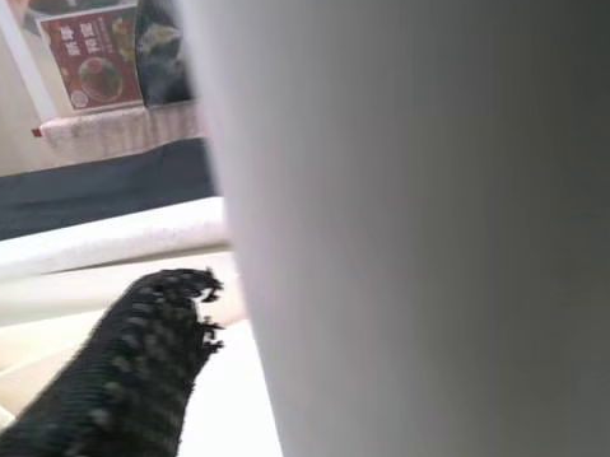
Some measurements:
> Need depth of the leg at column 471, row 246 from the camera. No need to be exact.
4 centimeters
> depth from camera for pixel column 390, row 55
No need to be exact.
4 centimeters
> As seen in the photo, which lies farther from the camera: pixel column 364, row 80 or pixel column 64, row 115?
Pixel column 64, row 115
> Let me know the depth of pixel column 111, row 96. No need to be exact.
96 centimeters
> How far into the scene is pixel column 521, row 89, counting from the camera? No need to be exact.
4 centimeters
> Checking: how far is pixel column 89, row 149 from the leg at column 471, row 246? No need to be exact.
103 centimeters
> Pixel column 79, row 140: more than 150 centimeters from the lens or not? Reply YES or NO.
NO
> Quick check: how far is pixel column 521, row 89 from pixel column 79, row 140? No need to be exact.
104 centimeters
